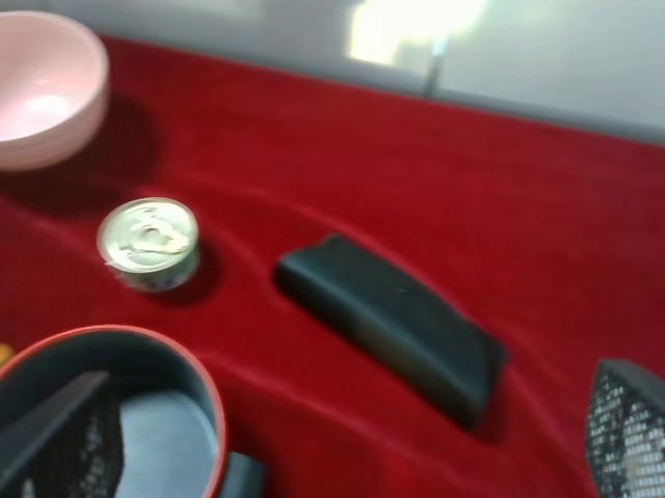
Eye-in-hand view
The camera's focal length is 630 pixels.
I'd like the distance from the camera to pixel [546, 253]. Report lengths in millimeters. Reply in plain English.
Roughly 526 millimeters from the viewpoint.
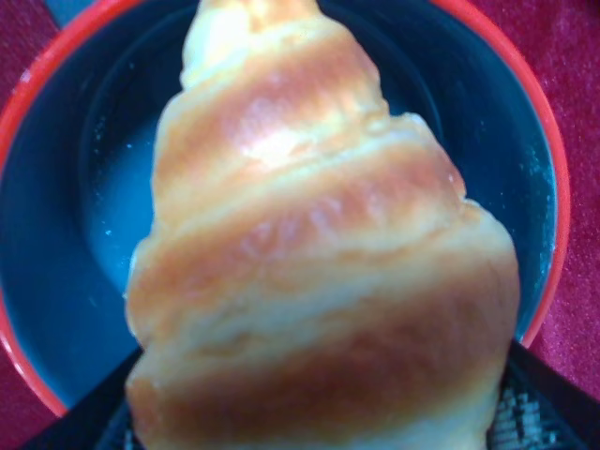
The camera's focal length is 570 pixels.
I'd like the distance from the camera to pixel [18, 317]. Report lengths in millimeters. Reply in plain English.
Roughly 140 millimeters from the viewpoint.
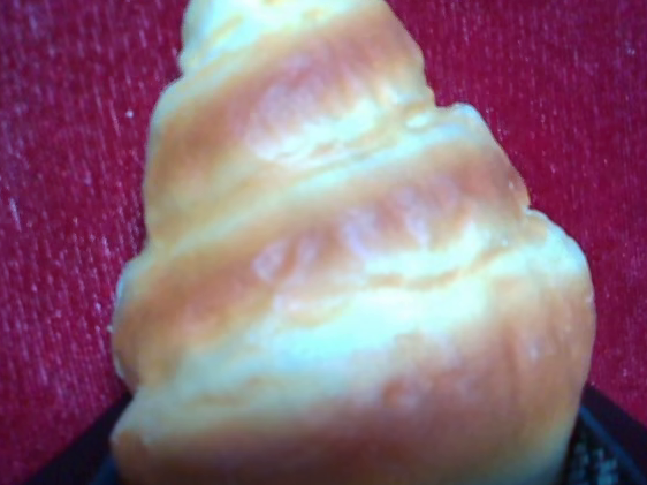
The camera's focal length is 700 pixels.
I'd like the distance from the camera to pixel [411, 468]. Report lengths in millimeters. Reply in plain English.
Roughly 76 millimeters from the viewpoint.
